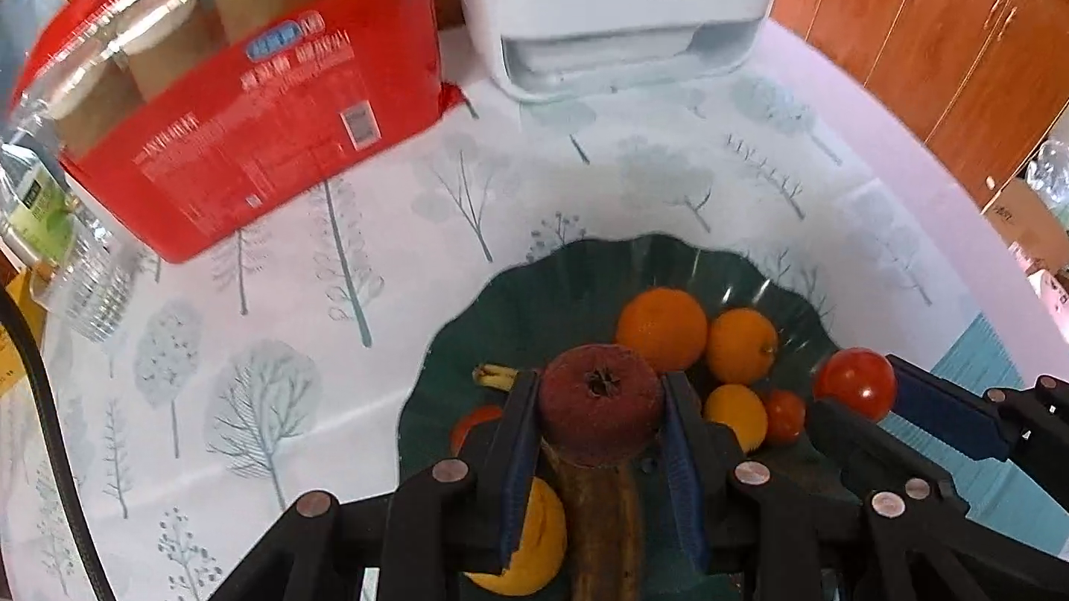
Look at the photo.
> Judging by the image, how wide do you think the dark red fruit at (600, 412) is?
Approximately 3.0 cm
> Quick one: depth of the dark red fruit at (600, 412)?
Approximately 10.3 cm
